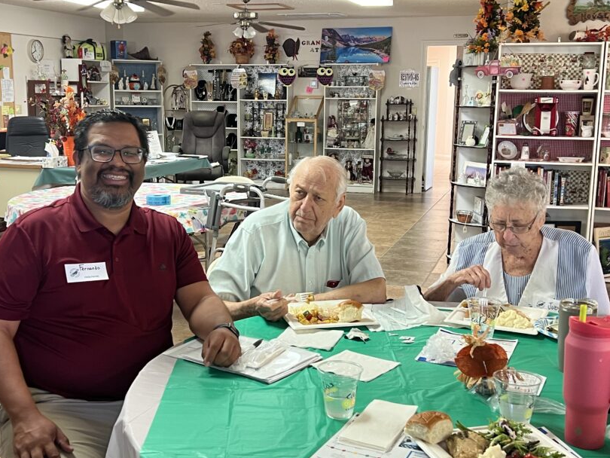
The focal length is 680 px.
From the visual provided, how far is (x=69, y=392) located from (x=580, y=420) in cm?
141

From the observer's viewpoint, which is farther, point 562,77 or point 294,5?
point 294,5

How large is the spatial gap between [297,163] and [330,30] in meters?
9.06

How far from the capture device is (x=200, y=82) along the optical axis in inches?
471

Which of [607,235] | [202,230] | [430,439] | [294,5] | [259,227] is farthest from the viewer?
[294,5]

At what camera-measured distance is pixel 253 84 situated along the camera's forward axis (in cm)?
1169

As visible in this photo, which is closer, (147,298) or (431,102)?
(147,298)

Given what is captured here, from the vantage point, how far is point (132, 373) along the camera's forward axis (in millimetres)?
2047

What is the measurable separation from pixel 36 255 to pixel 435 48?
15376mm

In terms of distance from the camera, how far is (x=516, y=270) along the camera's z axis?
2.57m

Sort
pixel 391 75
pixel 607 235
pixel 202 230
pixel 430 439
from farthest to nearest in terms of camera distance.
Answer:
1. pixel 391 75
2. pixel 607 235
3. pixel 202 230
4. pixel 430 439

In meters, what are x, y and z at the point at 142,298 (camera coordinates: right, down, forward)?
(-0.50, 0.21, 2.06)

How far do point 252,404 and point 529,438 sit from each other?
0.60 meters

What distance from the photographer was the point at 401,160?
11194 mm

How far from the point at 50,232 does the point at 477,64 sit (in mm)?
5176

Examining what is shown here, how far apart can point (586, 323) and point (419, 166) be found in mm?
10247

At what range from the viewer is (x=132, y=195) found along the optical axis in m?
2.16

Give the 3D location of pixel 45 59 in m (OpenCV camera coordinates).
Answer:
(-4.07, -2.65, 10.57)

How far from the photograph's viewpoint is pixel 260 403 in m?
1.55

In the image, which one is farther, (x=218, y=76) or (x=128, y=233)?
(x=218, y=76)

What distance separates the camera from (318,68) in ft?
37.2

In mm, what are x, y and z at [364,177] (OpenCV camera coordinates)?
(988, -863, 11325)

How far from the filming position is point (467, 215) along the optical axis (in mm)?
6584
